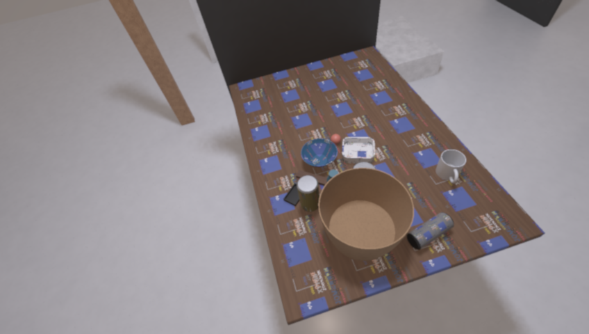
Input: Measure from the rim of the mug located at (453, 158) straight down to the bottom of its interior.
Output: 6.8cm
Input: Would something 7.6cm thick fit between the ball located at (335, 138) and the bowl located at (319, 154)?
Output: No
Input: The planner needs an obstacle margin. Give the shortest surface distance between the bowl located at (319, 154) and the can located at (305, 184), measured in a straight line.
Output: 8.7cm
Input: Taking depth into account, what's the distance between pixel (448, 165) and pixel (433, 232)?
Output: 23.3cm
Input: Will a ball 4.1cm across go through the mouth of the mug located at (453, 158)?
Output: Yes
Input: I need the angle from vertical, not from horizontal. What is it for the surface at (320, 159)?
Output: 90°
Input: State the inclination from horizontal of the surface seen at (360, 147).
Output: 0°
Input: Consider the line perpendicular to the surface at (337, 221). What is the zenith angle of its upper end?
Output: 0°
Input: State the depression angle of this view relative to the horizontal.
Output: 52°
